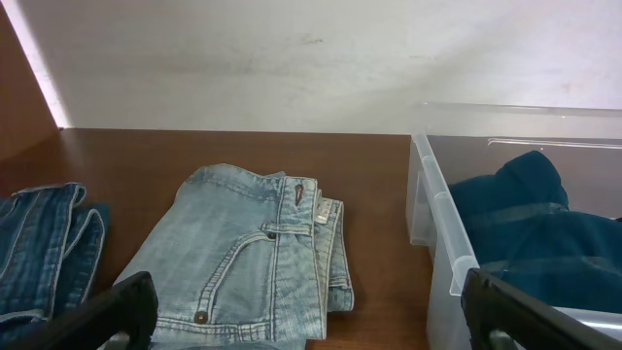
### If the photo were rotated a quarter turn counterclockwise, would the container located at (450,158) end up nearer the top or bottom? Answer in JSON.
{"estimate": "top"}

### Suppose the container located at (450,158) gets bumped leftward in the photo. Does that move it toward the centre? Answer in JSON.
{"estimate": "yes"}

